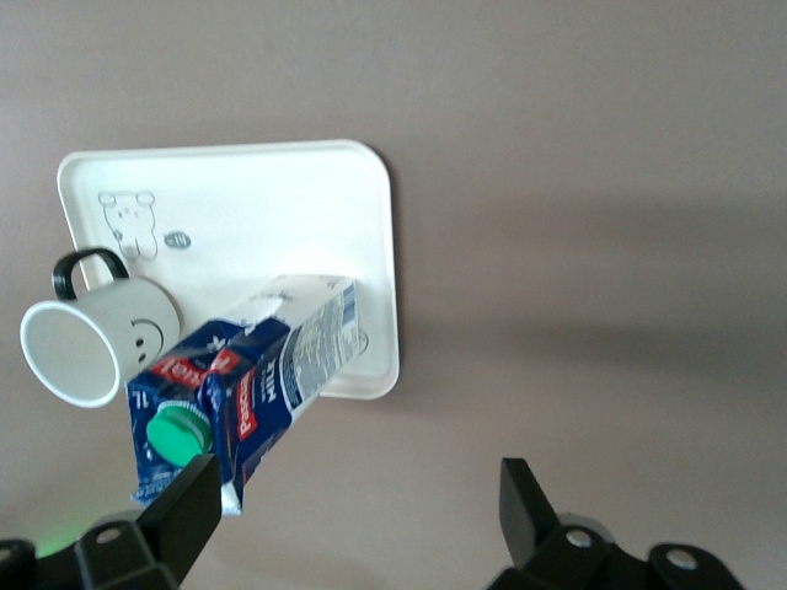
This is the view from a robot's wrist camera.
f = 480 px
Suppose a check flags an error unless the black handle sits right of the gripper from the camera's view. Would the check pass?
no
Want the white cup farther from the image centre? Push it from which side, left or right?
right
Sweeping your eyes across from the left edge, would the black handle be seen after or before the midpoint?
before
